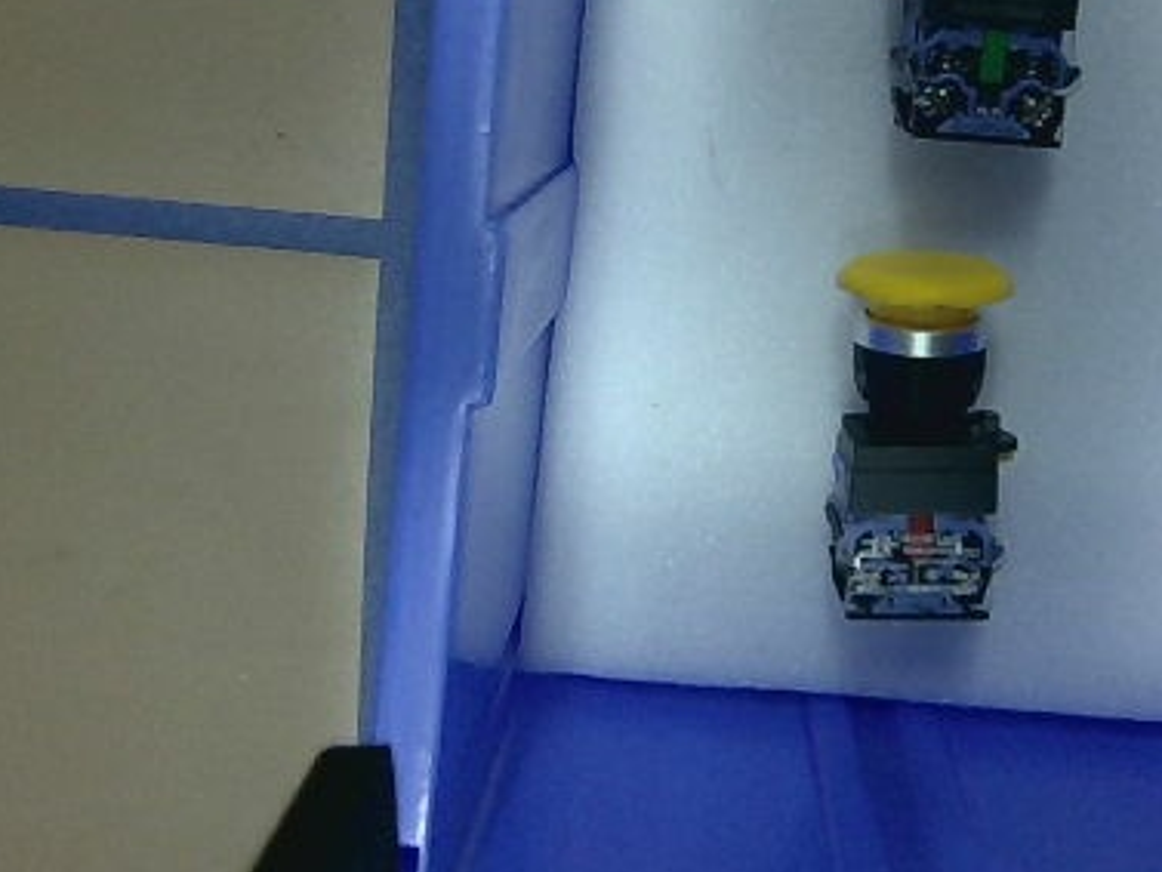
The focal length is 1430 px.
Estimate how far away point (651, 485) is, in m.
0.34
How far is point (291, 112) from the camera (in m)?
0.35
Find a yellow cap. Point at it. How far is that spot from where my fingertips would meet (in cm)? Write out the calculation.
Where the fingertips would meet: pixel (840, 774), depth ≈ 16.0 cm
Yellow cap: pixel (910, 288), depth ≈ 29.8 cm
Ahead = object depth − fingertip depth = 29.8 − 16.0 = 13.8 cm
Right of the fingertips ≈ 2.5 cm
Down from the fingertips ≈ -5.2 cm
Straight-line distance = √(ahead² + right² + down²) = √(13.8² + 2.5² + (-5.2)²) = 15.0 cm
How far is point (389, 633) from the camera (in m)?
0.24
